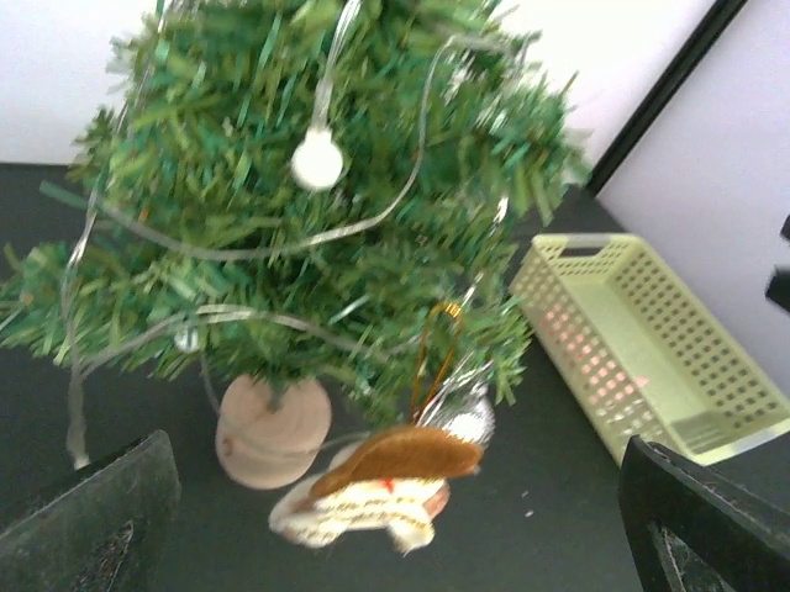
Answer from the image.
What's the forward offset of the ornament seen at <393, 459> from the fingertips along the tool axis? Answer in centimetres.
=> 5.0 centimetres
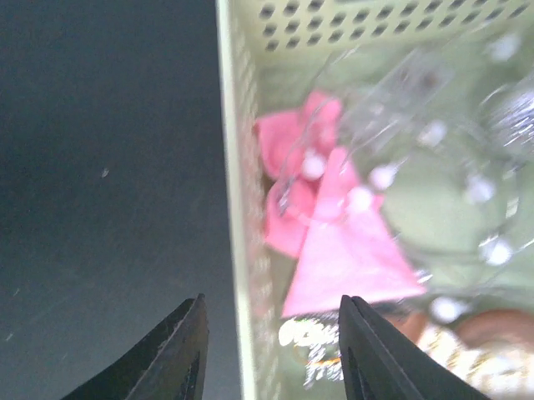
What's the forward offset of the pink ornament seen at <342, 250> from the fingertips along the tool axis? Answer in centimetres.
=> 10.4 centimetres
